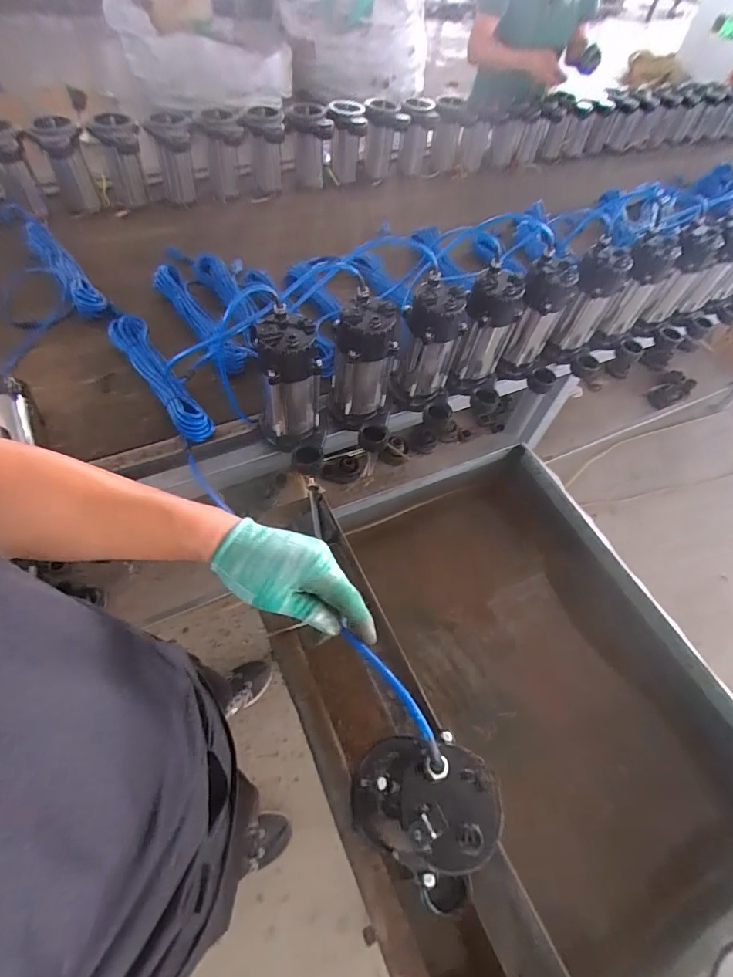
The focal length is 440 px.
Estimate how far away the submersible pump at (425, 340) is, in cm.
81.0
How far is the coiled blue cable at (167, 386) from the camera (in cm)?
85.2
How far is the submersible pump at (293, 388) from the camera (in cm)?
74.3
